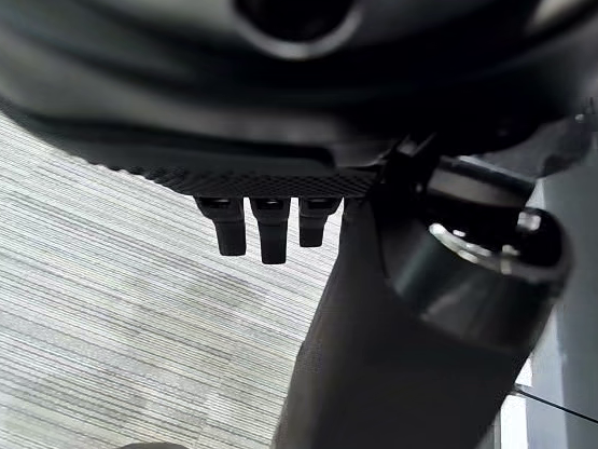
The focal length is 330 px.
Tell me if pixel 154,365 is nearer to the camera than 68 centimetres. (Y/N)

Y

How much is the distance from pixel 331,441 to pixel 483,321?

4.6 centimetres

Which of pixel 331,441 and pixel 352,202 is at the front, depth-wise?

pixel 331,441

